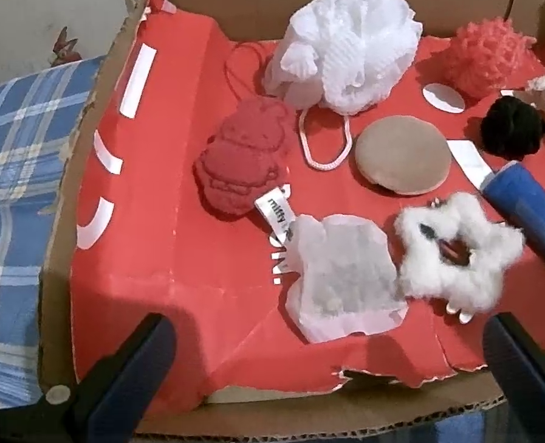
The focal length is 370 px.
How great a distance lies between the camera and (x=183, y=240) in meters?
0.17

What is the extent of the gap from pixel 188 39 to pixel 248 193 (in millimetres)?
133

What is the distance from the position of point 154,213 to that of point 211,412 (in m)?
0.09

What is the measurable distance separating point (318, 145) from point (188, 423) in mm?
158

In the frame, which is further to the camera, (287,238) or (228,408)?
(287,238)

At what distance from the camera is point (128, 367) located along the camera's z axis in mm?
83

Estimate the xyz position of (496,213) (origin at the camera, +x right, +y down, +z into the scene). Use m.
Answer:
(0.122, -0.004, 0.178)

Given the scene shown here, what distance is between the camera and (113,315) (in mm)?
141

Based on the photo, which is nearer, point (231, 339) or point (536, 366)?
point (536, 366)

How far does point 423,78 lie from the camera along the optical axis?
23.7cm

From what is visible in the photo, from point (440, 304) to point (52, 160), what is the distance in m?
0.26

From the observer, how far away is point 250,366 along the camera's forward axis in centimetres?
14.8

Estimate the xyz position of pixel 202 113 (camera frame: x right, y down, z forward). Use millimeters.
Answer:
(-42, -63, 211)

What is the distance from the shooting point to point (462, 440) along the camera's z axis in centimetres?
12.2

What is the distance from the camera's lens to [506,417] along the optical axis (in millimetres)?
123

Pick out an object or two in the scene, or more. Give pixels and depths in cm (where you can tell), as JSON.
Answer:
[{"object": "red plush", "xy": [243, 165], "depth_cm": 17.1}, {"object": "white bath pouf", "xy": [346, 55], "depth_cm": 18.0}, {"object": "white fluffy scrunchie", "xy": [455, 256], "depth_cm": 16.1}, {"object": "cardboard tray", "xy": [54, 274], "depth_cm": 11.4}, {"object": "white pouch", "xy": [343, 274], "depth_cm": 15.2}, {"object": "coral mesh sponge", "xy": [489, 58]}]

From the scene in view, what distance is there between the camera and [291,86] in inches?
8.09

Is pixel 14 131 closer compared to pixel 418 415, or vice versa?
pixel 418 415
